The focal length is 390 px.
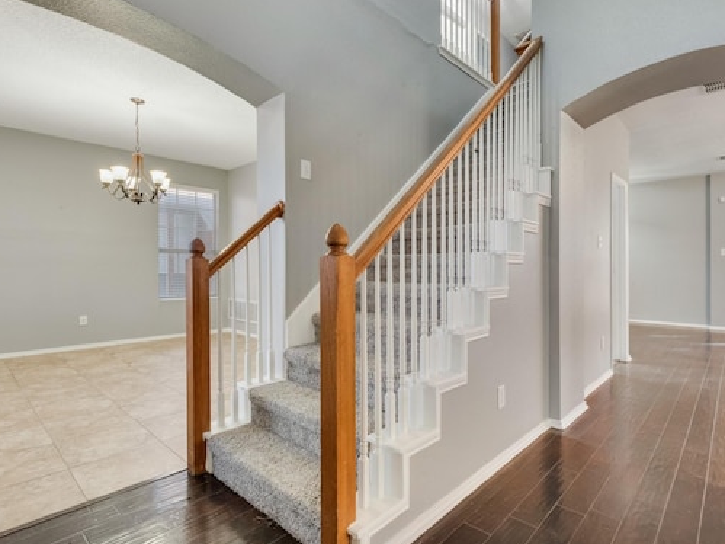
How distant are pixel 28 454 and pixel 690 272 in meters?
9.04

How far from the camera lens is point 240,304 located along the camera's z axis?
5.99 metres

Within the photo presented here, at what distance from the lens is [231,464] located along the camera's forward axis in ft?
6.57

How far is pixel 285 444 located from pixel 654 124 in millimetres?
5130

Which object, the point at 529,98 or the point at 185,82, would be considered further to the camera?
the point at 185,82

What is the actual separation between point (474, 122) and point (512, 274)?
0.89 meters

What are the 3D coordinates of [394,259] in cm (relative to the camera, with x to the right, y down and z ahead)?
(26, -10, 306)

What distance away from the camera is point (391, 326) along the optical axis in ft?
5.30

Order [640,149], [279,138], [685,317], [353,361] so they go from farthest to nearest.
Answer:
1. [685,317]
2. [640,149]
3. [279,138]
4. [353,361]

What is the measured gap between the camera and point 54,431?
2829 millimetres

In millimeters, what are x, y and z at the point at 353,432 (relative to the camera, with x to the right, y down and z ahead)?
(-26, 570, 1403)

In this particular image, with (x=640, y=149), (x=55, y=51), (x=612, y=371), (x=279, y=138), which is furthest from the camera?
(x=640, y=149)

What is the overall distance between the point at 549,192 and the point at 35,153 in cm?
605

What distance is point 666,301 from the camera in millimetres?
6968

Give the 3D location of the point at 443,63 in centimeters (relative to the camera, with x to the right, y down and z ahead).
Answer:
(81, -206, 381)

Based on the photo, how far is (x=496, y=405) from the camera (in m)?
2.12

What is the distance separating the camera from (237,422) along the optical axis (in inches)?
92.0

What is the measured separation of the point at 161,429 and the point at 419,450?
2.04 metres

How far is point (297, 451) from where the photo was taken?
6.51 ft

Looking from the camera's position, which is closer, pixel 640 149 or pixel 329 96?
pixel 329 96

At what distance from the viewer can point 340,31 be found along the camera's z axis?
2858 mm

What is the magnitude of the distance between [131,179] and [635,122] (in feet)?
20.5
